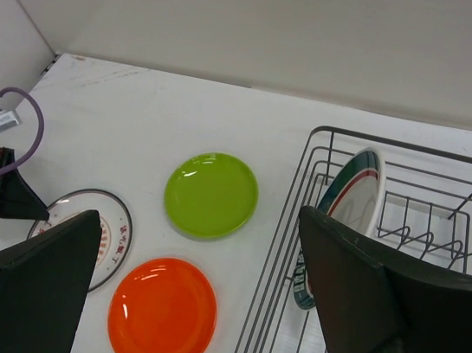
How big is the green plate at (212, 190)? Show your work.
True span ≈ 15.0 cm
Edge pixels: (164, 195), (257, 195)
Apparent span = 257 − 164 = 93 px
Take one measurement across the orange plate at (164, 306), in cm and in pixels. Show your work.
True span ≈ 14.9 cm
Edge pixels: (108, 317), (216, 317)
Apparent span = 216 − 108 = 108 px
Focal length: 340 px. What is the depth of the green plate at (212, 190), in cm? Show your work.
Distance = focal length × true span ÷ apparent span = 340 × 15.0 ÷ 93 = 54.8 cm
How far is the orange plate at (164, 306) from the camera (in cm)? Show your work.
Distance = focal length × true span ÷ apparent span = 340 × 14.9 ÷ 108 = 46.9 cm
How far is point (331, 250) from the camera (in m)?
0.108
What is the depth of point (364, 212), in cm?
32.4
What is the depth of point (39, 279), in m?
0.096
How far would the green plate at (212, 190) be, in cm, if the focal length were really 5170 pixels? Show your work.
Distance = focal length × true span ÷ apparent span = 5170 × 15.0 ÷ 93 = 833.9 cm
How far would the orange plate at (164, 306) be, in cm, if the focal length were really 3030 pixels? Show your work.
Distance = focal length × true span ÷ apparent span = 3030 × 14.9 ÷ 108 = 418.0 cm
